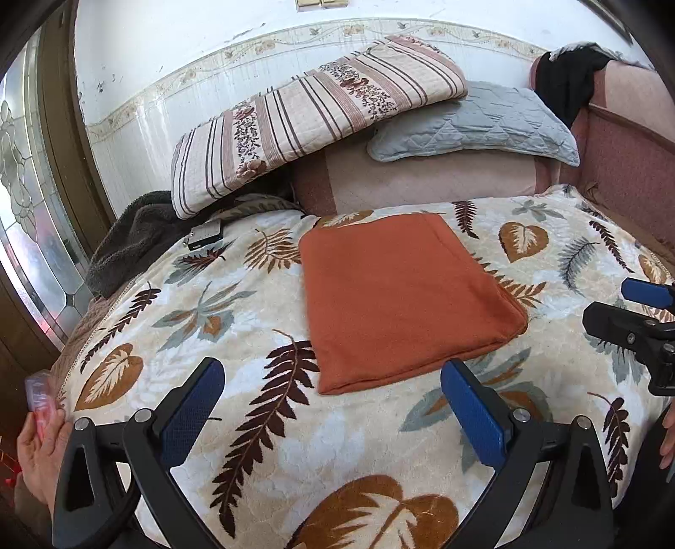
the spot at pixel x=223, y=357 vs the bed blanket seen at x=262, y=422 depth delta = 6.7 centimetres.
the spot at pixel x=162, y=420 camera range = 6.2 centimetres.
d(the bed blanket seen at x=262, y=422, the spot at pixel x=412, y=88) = 59.0 centimetres.
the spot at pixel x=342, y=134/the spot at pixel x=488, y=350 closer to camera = The spot at pixel x=488, y=350.
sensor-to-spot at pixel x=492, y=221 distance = 46.7 centimetres.
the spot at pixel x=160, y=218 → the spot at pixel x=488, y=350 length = 72.5 centimetres.
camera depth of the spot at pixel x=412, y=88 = 38.9 centimetres.
